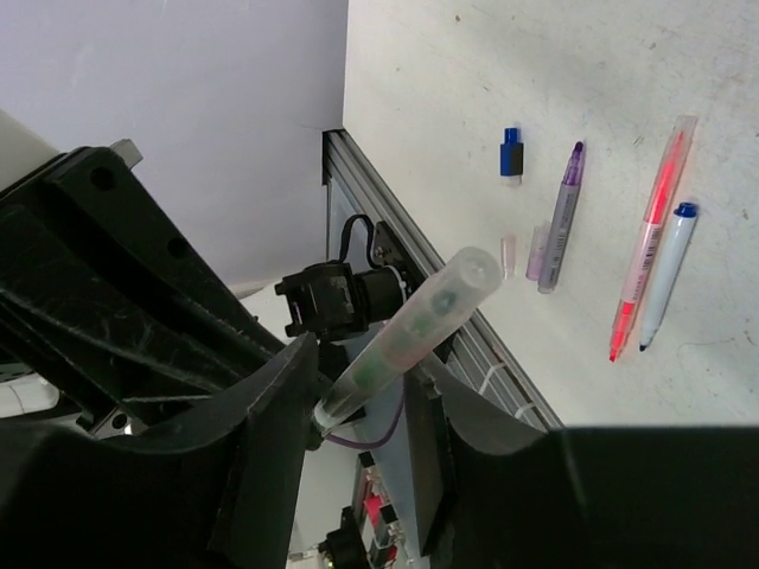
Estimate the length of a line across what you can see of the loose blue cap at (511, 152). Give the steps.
Physical size ≈ 3.4 cm
Edge pixels: (511, 127), (511, 176)
Size in the image = 176 − 127 = 49 px
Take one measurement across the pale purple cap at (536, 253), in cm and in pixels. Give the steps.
Physical size ≈ 4.0 cm
Edge pixels: (531, 280), (542, 224)
Size in the image = √((542 − 531)² + (280 − 224)²) = 57 px
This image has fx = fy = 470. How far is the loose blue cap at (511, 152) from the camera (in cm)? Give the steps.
Distance from the camera = focal length × physical size ÷ size in the image = 470 × 3.4 ÷ 49 = 32.6 cm
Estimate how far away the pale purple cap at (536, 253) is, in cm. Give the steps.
Distance from the camera = focal length × physical size ÷ size in the image = 470 × 4.0 ÷ 57 = 33.0 cm
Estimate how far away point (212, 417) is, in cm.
8.0
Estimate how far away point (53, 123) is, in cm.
58.0
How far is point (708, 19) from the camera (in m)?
0.203
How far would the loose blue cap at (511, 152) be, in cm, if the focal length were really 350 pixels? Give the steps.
Distance from the camera = focal length × physical size ÷ size in the image = 350 × 3.4 ÷ 49 = 24.3 cm
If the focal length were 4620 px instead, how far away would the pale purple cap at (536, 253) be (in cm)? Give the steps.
Distance from the camera = focal length × physical size ÷ size in the image = 4620 × 4.0 ÷ 57 = 324.2 cm
